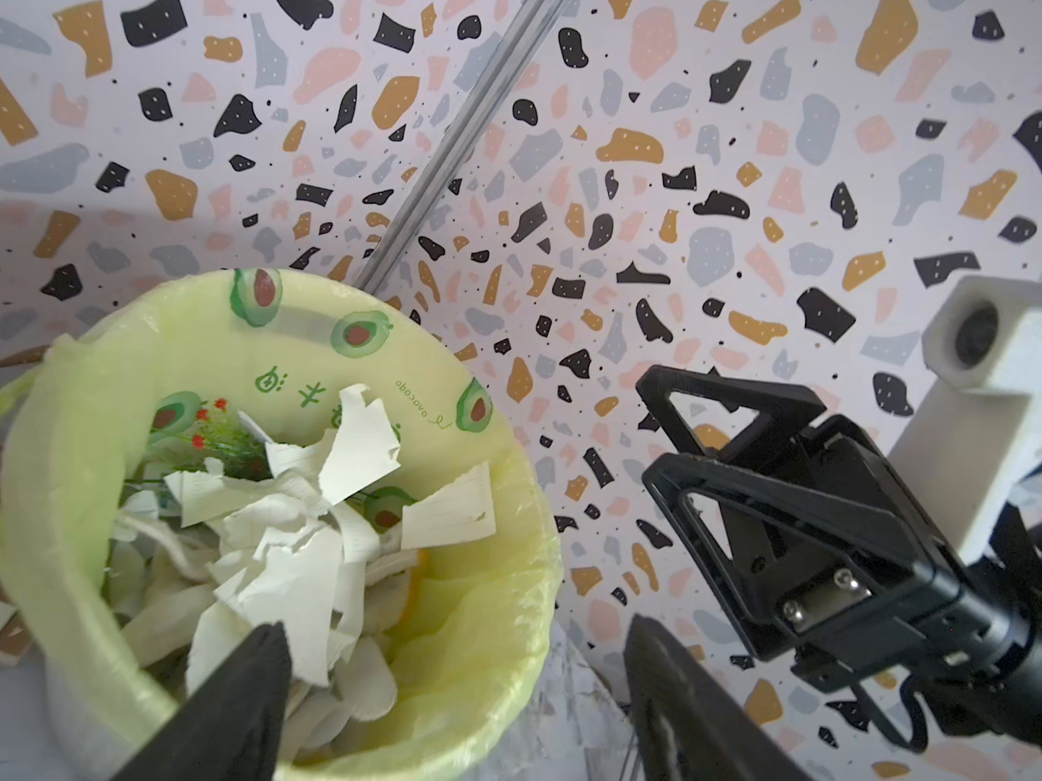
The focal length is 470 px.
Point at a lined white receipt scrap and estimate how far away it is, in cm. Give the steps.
Location: (456, 515)
Opposite edges: (403, 511), (492, 500)
Span in pixels = sqrt((492 - 403)^2 + (511 - 500)^2) = 90 px
True span: about 6.6 cm
Distance = focal length * true span / span in pixels = 470 * 6.6 / 90 = 34.5 cm
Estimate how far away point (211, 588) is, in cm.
24.4
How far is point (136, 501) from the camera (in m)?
0.277
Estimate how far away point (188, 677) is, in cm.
20.5
